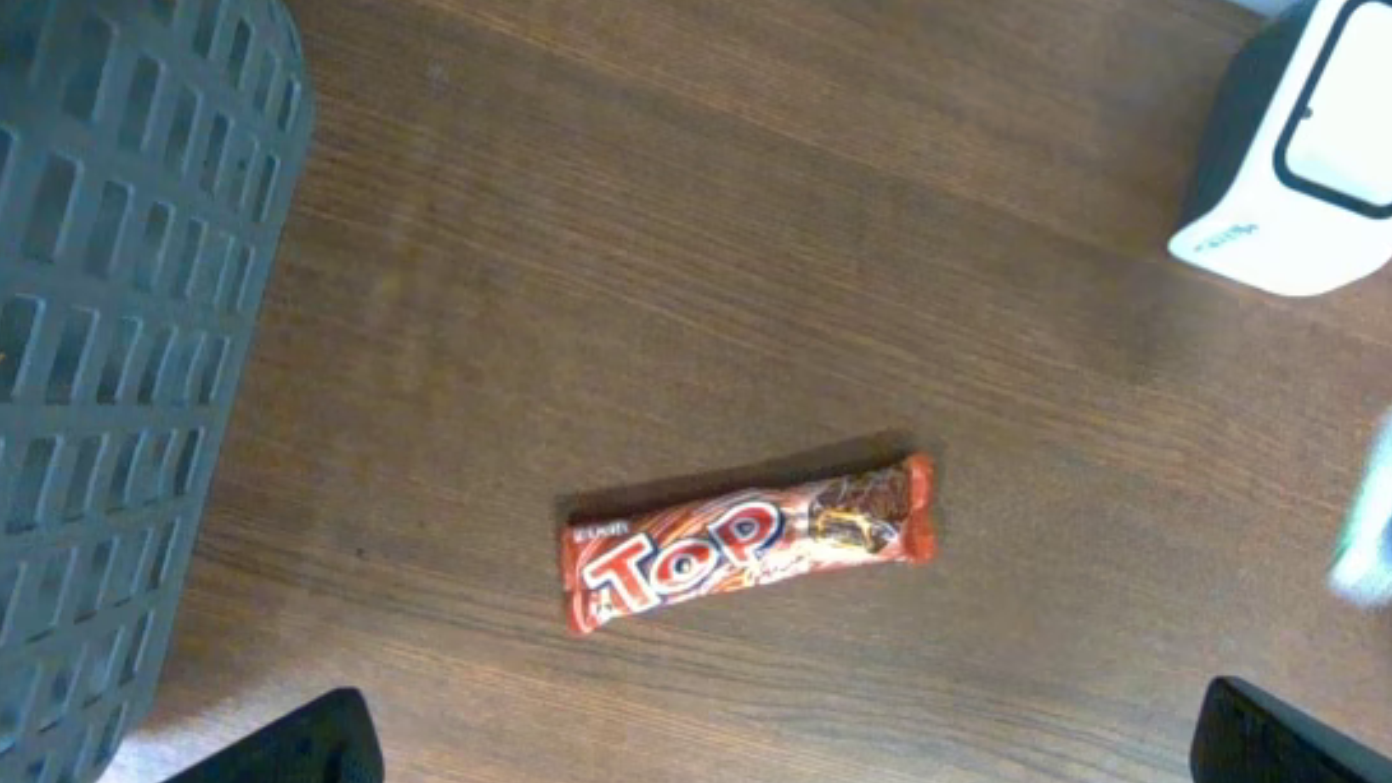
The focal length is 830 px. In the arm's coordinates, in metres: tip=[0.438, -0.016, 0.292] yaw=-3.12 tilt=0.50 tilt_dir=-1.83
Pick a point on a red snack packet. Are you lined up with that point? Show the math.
Red snack packet: pixel (720, 547)
Going straight down, the gripper lands at: (695, 526)
Error right in the image ≈ 0.012 m
Error up in the image ≈ -0.009 m
Image right, in the arm's axes = (cos(yaw), sin(yaw)) = (cos(-3.12), sin(-3.12)) = (-1.000, -0.022)
Image up, in the arm's axes = (-sin(yaw), cos(yaw)) = (0.022, -1.000)
Move = error right · image right + error up · image up = 0.012 · (-1.000, -0.022) + (-0.009) · (0.022, -1.000) = (-0.012, 0.009) m
Goal = tip + move = (0.438, -0.016) + (-0.012, 0.009) = (0.426, -0.007) m
Distance to move = √((-0.012)² + 0.009²) = 0.015 m
Lined up (within 0.02 m)? 0.015 < 0.02, so yes
